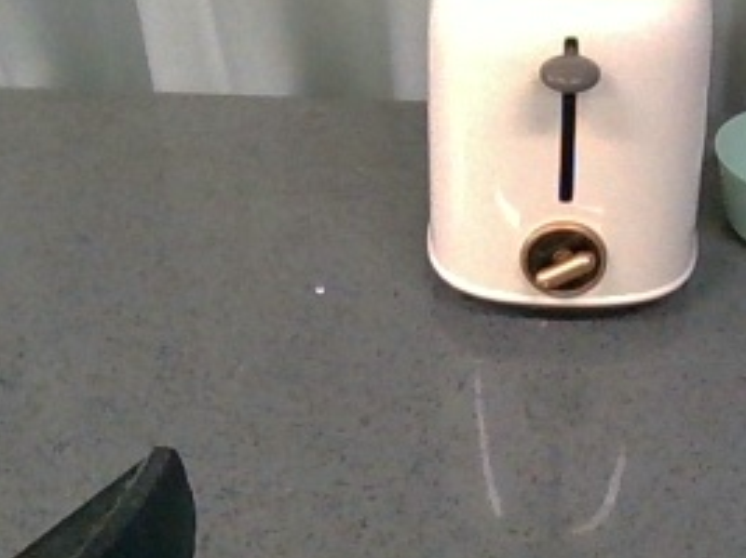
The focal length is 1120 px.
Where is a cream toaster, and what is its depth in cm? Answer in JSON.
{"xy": [568, 65], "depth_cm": 45.2}
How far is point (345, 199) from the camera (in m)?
0.657
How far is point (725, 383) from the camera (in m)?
0.511
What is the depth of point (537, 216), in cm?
50.5
